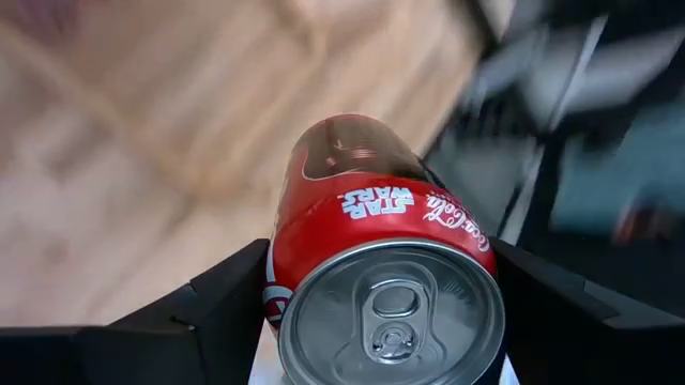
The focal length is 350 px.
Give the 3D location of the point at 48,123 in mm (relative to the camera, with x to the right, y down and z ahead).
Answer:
(-252, -61, 292)

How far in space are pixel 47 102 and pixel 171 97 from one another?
0.321 ft

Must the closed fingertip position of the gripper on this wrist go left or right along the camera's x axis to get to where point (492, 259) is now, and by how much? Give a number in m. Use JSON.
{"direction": "right", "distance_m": 0.026}

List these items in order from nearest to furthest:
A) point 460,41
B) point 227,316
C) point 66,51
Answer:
point 227,316 → point 66,51 → point 460,41

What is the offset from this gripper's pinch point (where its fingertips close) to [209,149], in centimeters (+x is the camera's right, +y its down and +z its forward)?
(-15.5, -6.8, 26.1)

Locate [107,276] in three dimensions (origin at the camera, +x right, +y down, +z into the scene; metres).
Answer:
(-0.222, 0.076, 0.321)

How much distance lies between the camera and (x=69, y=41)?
29.7 cm

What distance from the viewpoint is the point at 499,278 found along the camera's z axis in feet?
0.29

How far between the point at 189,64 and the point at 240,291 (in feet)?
1.14

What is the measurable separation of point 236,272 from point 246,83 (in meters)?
0.35

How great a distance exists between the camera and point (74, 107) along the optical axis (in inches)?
11.82

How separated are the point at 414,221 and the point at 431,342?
0.03 metres

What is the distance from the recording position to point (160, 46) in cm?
33.9

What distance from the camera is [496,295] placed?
8.2 centimetres

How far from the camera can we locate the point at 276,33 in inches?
16.21

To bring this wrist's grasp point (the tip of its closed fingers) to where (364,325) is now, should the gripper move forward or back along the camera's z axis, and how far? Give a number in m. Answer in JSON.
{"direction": "back", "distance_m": 0.027}

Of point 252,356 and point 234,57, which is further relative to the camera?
point 234,57

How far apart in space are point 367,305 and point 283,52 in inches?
15.71

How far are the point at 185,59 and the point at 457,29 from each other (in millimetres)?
476

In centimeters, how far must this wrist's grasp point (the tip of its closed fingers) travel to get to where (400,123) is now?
45.7

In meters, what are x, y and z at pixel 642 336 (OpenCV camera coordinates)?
(0.046, 0.022, 0.053)

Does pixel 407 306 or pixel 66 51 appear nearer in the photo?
pixel 407 306

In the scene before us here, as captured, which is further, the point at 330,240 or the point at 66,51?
the point at 66,51

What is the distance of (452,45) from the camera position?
0.61m

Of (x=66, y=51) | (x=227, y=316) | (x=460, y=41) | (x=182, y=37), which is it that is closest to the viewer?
(x=227, y=316)

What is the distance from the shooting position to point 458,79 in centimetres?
62.0

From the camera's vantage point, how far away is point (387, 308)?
0.267ft
